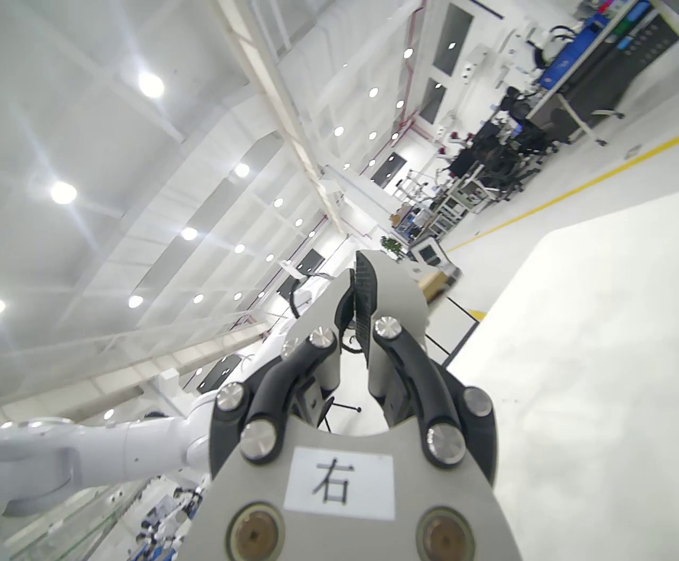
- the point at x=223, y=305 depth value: 678 centimetres.
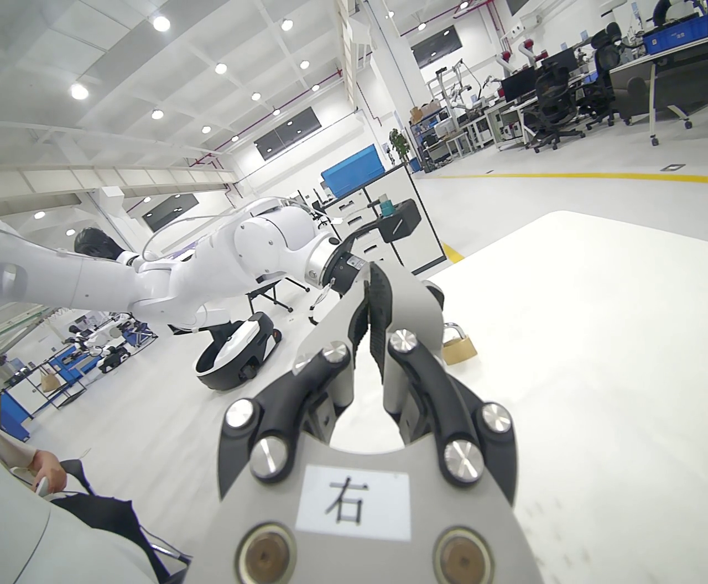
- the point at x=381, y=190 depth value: 211 centimetres.
